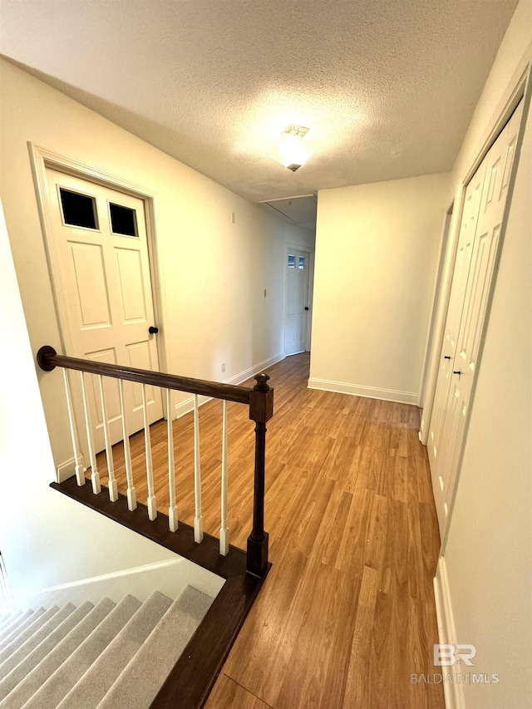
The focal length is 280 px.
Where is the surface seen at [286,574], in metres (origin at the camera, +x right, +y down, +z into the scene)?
(0.10, 1.09, 1.39)

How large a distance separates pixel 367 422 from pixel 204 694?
2.36m

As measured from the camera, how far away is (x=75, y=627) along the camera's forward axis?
175cm

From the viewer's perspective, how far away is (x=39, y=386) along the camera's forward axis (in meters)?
1.77

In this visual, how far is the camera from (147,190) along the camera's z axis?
2.35 meters

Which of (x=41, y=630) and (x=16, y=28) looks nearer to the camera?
(x=16, y=28)

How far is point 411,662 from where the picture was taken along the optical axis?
1.07 meters

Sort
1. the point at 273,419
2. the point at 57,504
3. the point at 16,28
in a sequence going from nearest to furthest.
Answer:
the point at 16,28, the point at 57,504, the point at 273,419

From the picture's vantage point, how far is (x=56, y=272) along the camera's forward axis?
5.87 ft

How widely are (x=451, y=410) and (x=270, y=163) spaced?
100 inches

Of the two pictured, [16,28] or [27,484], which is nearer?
[16,28]

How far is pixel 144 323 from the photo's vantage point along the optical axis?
256 cm

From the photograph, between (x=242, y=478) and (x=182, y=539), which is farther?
(x=242, y=478)

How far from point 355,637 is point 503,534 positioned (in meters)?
0.82

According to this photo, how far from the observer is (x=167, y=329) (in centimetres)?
272

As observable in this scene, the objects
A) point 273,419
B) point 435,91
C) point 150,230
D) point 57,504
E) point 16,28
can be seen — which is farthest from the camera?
point 273,419

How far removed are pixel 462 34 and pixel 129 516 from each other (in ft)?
9.95

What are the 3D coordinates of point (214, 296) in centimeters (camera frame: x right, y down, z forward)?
(-62, -69, 334)

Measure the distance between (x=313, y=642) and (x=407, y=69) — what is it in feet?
9.05

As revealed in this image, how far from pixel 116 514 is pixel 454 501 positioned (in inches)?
73.0

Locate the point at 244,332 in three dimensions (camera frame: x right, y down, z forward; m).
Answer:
(-0.31, -0.32, 4.10)

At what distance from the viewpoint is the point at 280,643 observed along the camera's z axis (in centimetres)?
112

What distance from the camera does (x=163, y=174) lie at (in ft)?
8.14
